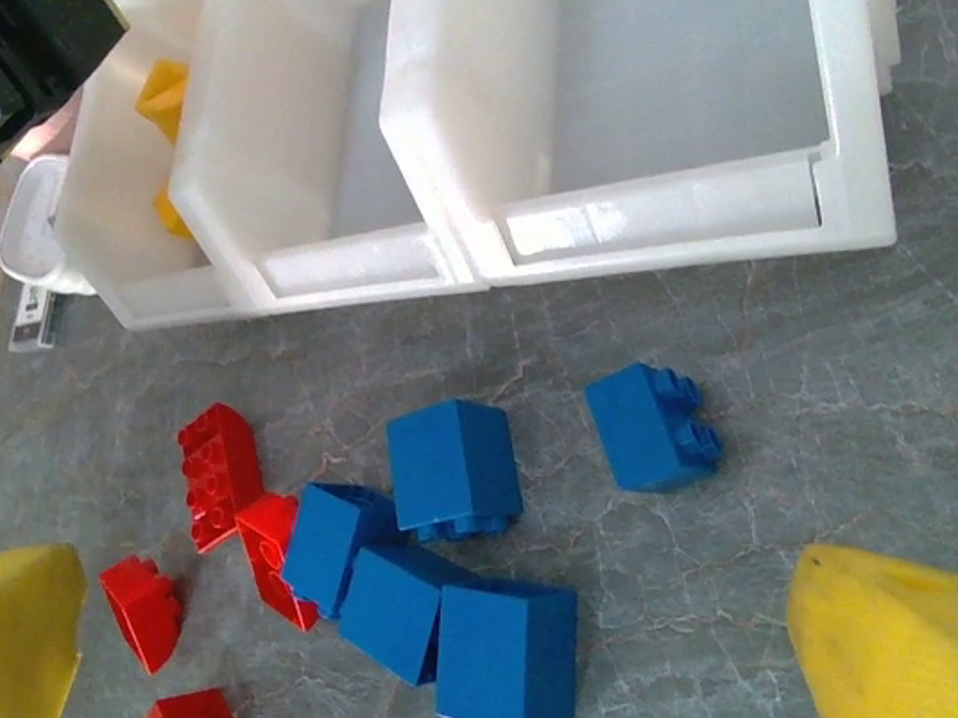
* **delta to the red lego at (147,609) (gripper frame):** 13.8 centimetres to the left; 19.9 centimetres down; 16.9 centimetres forward
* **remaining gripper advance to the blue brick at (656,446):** 8.8 centimetres
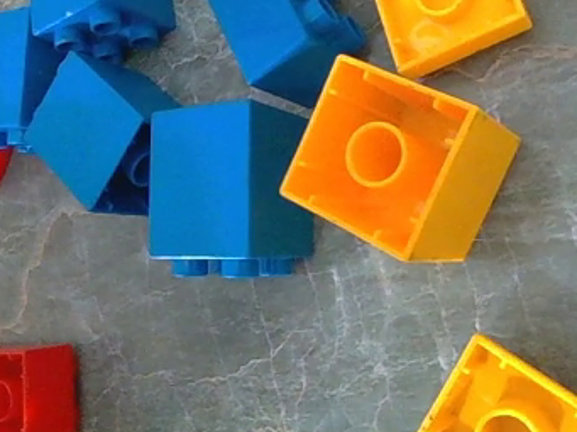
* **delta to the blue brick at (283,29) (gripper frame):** 0.3 centimetres to the left; 3.6 centimetres up; 8.8 centimetres forward
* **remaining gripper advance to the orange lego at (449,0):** 9.5 centimetres
